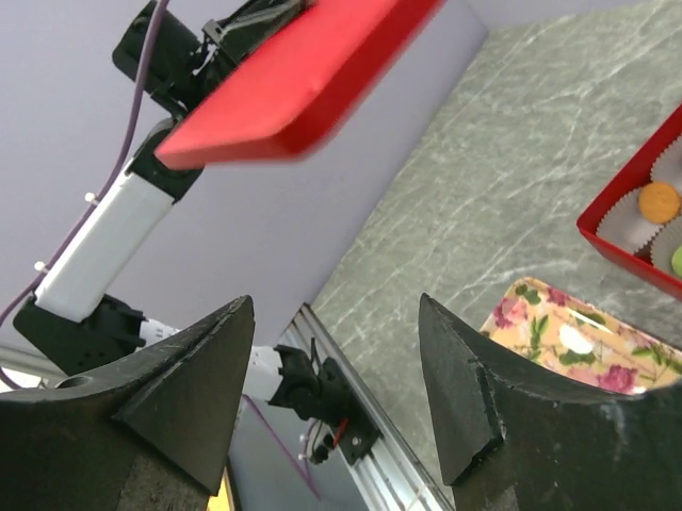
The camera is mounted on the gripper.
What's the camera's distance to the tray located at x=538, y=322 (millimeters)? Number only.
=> 491
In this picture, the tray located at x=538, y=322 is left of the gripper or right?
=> right
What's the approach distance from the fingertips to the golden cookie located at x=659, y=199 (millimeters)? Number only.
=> 239
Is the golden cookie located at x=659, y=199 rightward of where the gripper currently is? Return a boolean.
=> True
